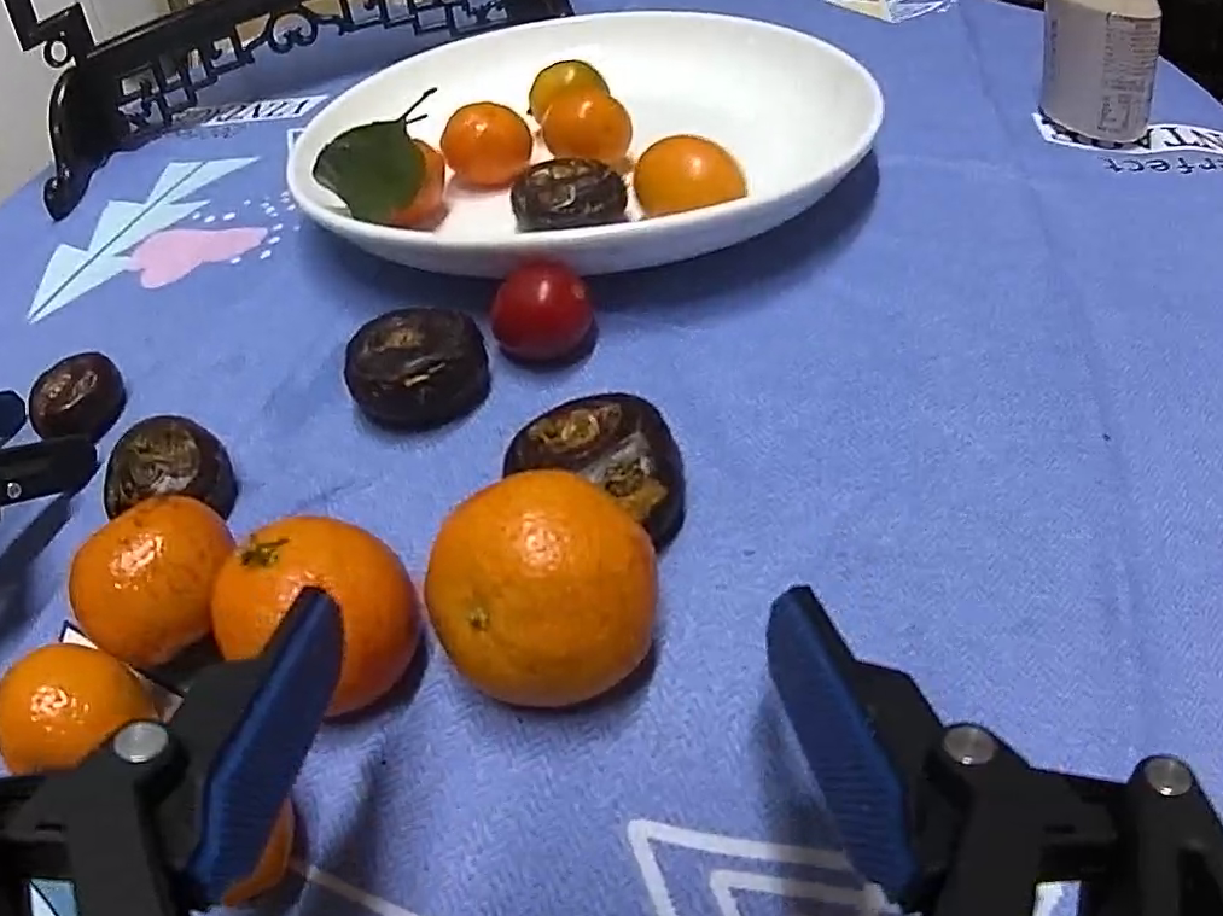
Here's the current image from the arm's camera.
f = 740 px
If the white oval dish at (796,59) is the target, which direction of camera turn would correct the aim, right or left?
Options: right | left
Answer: right
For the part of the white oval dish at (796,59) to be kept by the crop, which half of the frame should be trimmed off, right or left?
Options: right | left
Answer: left
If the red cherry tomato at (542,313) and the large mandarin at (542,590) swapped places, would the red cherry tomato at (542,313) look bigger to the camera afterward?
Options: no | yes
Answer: yes
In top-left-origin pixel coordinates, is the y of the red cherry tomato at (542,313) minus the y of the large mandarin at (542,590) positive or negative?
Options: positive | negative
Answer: negative
